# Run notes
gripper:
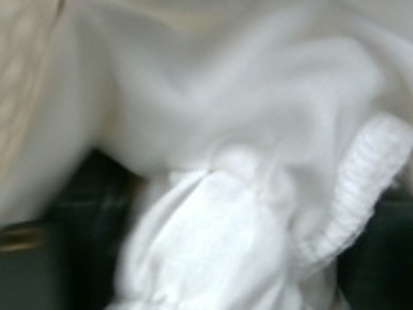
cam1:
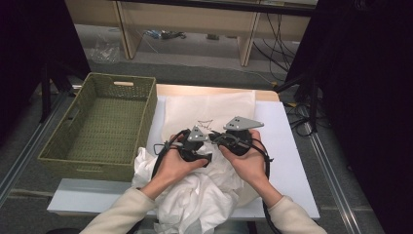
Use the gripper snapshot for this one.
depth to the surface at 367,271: 8 centimetres
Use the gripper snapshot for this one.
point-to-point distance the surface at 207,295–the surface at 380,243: 3 centimetres
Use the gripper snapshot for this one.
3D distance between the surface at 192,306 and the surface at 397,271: 4 centimetres
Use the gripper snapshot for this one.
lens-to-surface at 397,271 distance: 8 centimetres
